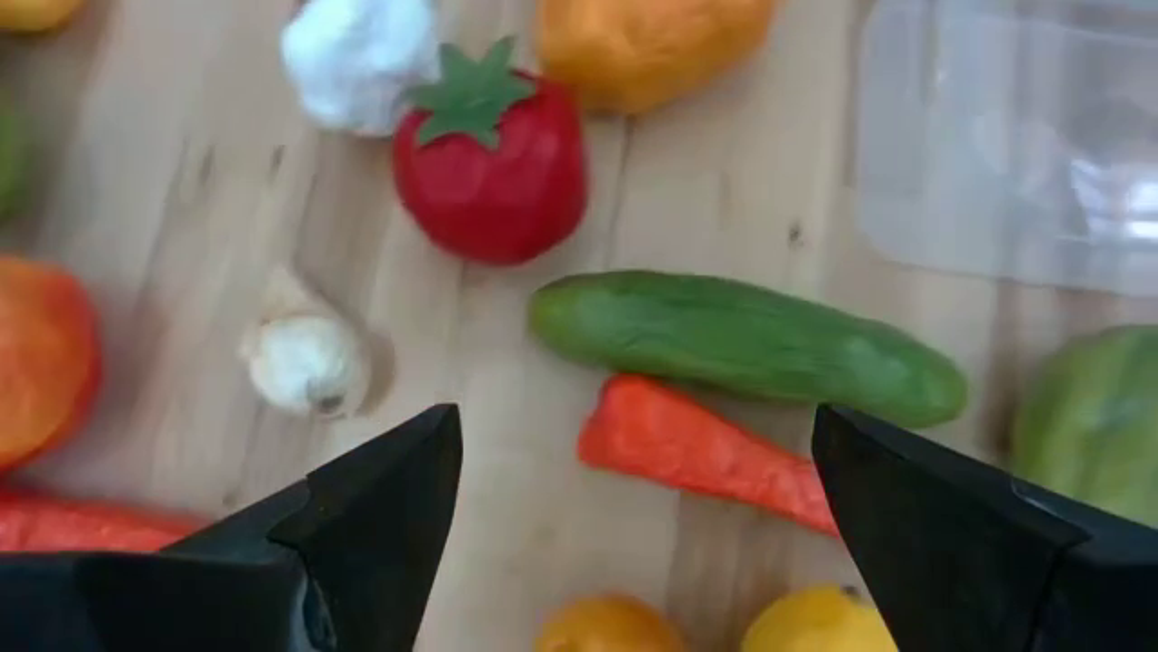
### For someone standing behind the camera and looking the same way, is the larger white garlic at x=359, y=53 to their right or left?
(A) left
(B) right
A

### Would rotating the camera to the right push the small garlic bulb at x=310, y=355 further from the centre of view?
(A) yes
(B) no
A

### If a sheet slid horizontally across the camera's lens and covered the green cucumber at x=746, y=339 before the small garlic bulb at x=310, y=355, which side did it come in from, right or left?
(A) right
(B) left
A

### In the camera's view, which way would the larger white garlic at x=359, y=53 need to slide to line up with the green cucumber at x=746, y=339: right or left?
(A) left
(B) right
B

